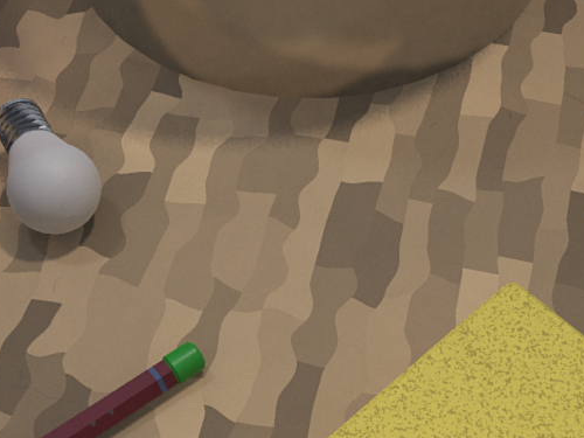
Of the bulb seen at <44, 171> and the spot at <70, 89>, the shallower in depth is the bulb seen at <44, 171>.
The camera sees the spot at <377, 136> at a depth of 44.3 centimetres.
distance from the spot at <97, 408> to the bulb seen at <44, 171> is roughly 7.9 centimetres
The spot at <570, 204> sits 42.2 centimetres from the camera.
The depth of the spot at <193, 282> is 40.7 centimetres.
